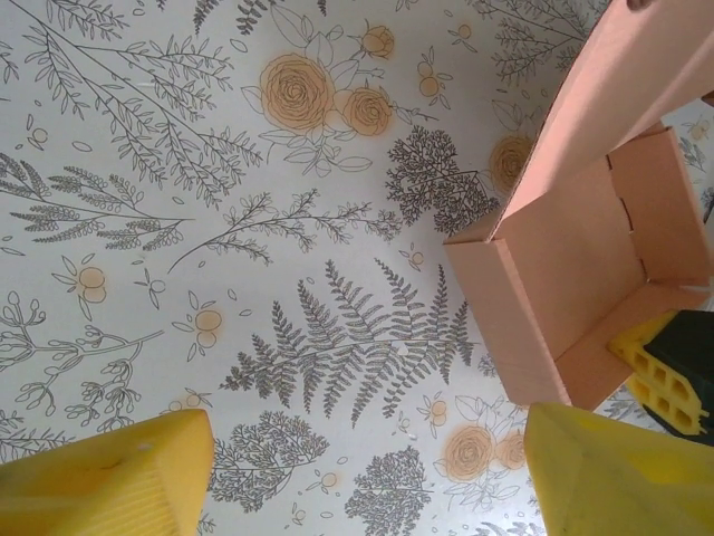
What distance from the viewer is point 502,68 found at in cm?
27.4

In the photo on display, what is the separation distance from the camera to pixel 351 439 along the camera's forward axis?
26.4 cm

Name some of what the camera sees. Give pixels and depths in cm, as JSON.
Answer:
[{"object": "box", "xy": [580, 302], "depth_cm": 26.4}]

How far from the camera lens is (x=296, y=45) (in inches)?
9.03

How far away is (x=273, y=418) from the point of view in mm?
246

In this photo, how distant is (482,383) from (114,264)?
0.233 metres

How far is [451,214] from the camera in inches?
10.71

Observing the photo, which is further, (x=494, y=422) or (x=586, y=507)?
(x=494, y=422)

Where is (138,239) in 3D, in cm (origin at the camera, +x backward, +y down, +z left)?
(-21.3, -1.4, 10.9)

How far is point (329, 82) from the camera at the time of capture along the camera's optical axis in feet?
0.778

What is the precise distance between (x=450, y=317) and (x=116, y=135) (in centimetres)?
21.1

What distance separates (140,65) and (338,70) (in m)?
0.099

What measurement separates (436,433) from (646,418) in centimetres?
20.0

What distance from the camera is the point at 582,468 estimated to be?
0.070m

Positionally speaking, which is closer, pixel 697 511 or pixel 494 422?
pixel 697 511

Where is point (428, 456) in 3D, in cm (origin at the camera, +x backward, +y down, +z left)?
(-28.4, 12.3, -4.5)

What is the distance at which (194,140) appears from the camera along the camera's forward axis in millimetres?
217

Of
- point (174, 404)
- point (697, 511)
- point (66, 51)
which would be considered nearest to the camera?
point (697, 511)
